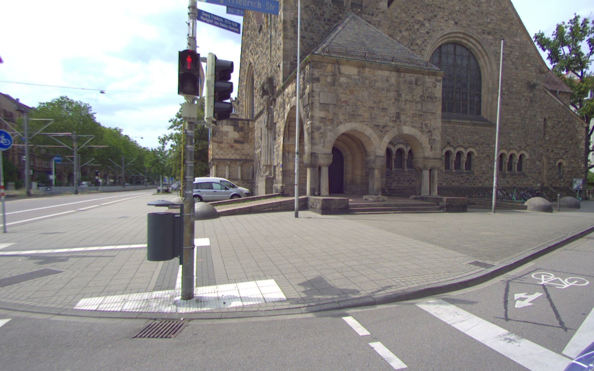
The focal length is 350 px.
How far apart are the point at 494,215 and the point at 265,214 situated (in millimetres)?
9456

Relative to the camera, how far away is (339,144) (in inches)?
882

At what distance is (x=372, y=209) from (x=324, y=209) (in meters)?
2.32

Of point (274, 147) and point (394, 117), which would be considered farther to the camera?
point (274, 147)

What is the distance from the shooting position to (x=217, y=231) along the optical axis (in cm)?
982

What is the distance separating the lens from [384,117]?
53.8 ft

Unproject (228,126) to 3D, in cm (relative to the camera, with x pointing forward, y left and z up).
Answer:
(2988, 586, 481)

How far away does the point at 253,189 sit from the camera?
30.4 m

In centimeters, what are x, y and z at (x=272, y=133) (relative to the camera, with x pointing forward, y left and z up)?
(2313, 161, 331)

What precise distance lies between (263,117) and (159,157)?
30.6m

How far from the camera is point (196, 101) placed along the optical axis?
189 inches

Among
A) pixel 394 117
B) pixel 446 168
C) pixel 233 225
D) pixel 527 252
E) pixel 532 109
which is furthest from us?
pixel 532 109

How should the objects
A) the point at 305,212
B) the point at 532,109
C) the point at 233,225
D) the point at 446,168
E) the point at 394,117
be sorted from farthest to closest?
the point at 532,109 > the point at 446,168 > the point at 394,117 > the point at 305,212 > the point at 233,225

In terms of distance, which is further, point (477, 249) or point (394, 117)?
point (394, 117)

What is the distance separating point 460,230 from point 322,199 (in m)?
5.41

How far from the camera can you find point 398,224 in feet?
37.0

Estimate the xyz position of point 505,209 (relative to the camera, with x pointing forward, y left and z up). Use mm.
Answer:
(17038, -10358, -1157)

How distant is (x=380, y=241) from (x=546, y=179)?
98.1 ft

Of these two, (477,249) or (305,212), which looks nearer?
(477,249)

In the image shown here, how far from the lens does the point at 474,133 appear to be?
2657cm

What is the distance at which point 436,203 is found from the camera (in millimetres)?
15923

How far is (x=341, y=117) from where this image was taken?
15.8 meters

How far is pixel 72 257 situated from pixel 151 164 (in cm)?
4576
